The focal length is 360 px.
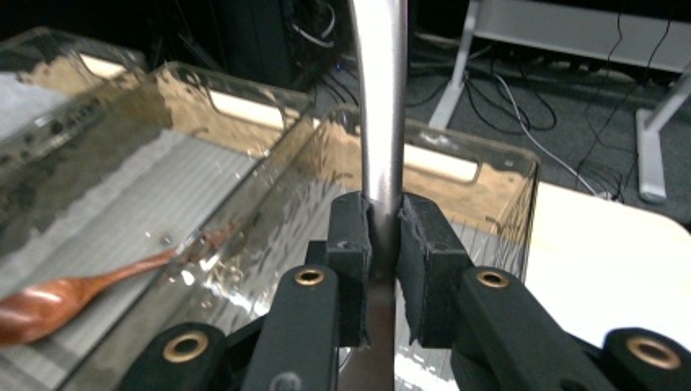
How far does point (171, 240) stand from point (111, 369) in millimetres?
127

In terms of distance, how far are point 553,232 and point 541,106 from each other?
142.0 centimetres

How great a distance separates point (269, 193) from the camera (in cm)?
24.9

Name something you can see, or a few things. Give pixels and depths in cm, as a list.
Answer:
- metal utensil (380, 105): 8.2 cm

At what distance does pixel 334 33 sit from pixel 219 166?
1369 mm

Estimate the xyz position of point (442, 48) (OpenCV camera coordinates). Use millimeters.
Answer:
(496, -751, 1799)

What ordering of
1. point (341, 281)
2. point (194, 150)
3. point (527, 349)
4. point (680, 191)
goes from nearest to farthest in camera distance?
point (527, 349) < point (341, 281) < point (194, 150) < point (680, 191)

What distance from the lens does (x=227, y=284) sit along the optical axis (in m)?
0.24

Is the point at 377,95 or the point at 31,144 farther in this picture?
the point at 31,144

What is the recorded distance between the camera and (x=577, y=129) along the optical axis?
1380mm

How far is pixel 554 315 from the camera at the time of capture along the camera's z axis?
238 mm

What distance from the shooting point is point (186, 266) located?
199 millimetres

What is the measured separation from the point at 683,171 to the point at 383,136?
165.5 centimetres

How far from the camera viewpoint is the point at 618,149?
4.278 ft

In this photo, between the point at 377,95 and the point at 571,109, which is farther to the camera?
the point at 571,109

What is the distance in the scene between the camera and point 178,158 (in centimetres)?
34.9

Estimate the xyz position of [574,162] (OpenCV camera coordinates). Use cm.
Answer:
(82.7, -12.0, 126.9)

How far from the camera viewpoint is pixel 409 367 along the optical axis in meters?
0.22
